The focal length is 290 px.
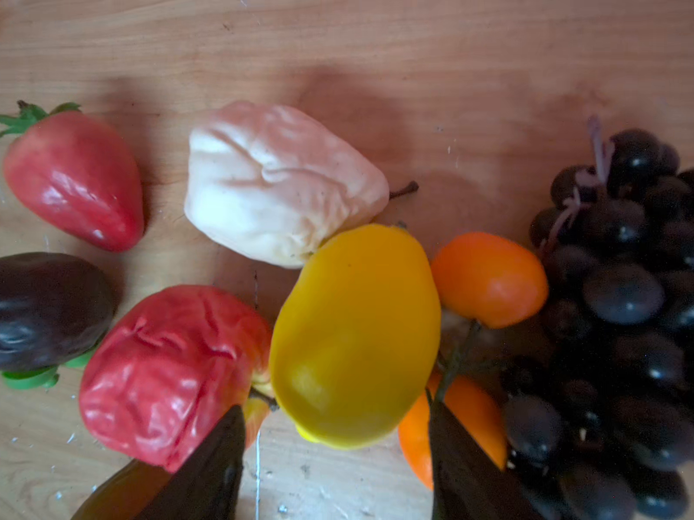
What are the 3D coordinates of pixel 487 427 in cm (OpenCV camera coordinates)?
(5.2, 5.9, 11.3)

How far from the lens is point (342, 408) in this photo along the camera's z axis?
3.82 inches

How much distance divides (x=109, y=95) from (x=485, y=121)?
24.8cm

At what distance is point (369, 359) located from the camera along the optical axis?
9.7cm

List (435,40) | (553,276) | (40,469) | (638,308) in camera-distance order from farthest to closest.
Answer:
(40,469) → (435,40) → (553,276) → (638,308)

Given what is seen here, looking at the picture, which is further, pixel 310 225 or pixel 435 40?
pixel 435 40

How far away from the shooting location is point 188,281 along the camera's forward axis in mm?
178

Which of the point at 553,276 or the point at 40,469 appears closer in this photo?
the point at 553,276

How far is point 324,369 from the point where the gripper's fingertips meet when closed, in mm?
14

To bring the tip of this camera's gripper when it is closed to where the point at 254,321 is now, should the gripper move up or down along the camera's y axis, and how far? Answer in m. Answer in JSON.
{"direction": "up", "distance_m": 0.022}

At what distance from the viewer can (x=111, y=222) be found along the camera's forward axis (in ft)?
0.538

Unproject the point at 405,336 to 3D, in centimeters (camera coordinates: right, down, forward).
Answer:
(2.0, 2.4, 10.0)

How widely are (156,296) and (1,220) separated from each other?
0.198 m

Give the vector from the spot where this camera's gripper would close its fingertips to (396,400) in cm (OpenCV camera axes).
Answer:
(2.1, -0.3, 0.5)

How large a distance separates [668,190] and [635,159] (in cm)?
1.4

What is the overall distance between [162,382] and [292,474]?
92 mm

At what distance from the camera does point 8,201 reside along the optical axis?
20.7cm

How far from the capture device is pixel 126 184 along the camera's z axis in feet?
0.546

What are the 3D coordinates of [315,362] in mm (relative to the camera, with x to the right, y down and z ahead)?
(-11, 32, 98)

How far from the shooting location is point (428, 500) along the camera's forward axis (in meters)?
0.144

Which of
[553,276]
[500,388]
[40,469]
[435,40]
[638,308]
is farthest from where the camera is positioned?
[40,469]

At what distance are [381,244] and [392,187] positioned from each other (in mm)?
59

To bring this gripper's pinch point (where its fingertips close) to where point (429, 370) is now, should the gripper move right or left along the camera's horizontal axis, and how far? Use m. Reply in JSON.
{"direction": "right", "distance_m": 0.034}

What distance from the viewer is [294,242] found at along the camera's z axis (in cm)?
11.8

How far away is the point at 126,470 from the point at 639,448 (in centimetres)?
20.7

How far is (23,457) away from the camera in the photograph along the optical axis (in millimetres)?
186

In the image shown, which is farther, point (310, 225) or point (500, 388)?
point (500, 388)
